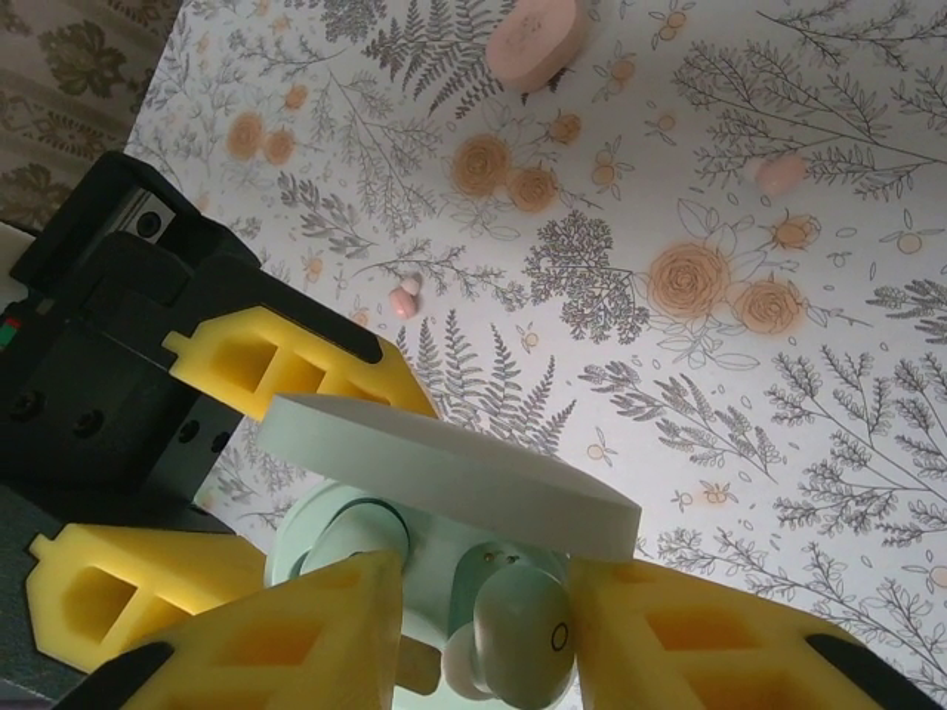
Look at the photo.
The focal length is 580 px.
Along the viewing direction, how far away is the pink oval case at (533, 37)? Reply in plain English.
The pink oval case at (533, 37) sits about 12.8 in away.

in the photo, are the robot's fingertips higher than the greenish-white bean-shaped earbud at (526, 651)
Yes.

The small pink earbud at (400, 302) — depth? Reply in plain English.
Looks like 14.5 in.

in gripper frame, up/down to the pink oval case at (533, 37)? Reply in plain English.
Go 3.8 in up.

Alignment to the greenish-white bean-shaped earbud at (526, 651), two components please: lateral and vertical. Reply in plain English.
Move 0.2 in right and 0.0 in down.

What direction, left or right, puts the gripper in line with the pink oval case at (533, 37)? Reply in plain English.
From what I can see, right.

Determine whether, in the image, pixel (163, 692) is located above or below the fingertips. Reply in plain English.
In the image, pixel (163, 692) is below the fingertips.

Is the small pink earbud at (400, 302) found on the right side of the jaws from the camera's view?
No.

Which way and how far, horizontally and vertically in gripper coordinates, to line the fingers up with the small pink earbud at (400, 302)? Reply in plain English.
In the end effector's frame, pointing the fingers straight at the small pink earbud at (400, 302) calls for a shift of 1.9 in left and 2.1 in down.

